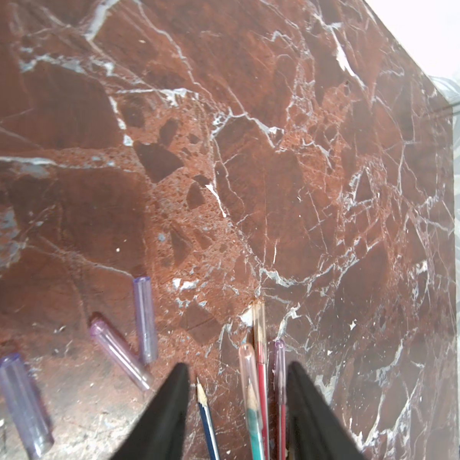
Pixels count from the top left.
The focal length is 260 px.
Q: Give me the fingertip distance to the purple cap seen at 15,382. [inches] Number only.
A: 4.2
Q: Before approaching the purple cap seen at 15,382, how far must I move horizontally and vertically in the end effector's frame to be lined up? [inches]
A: 4.0 left, 1.0 down
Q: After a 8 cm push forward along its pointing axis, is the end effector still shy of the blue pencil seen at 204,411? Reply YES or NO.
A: NO
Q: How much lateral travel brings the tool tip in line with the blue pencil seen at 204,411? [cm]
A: 2.2 left
